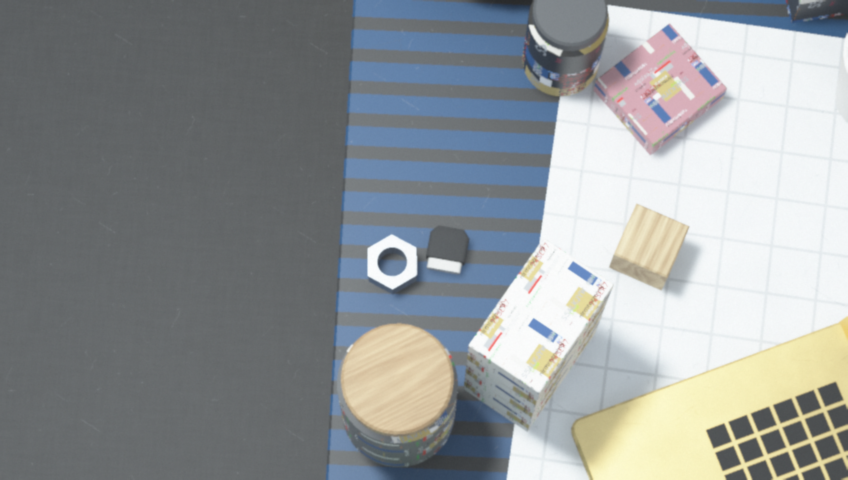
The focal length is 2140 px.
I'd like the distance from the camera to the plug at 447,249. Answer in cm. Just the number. 171
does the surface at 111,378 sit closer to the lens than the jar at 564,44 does No
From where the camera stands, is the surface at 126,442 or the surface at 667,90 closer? surface at 667,90
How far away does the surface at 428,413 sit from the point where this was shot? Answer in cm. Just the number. 155
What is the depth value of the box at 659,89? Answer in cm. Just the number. 173
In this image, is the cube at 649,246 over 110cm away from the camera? Yes
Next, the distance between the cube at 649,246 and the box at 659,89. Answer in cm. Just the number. 14
